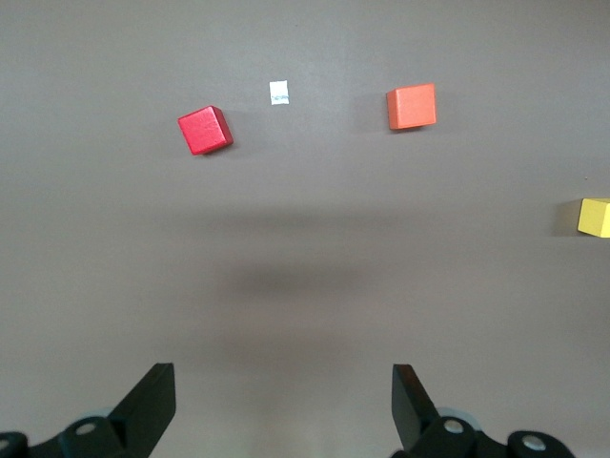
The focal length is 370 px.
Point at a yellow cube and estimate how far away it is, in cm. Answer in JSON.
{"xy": [595, 217], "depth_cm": 52.8}
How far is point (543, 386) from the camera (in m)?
0.627
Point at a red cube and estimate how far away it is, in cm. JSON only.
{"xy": [205, 130], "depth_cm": 47.2}
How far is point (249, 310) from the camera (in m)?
0.584
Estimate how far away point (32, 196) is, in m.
0.533
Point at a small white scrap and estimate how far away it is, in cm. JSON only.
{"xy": [278, 93], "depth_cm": 50.4}
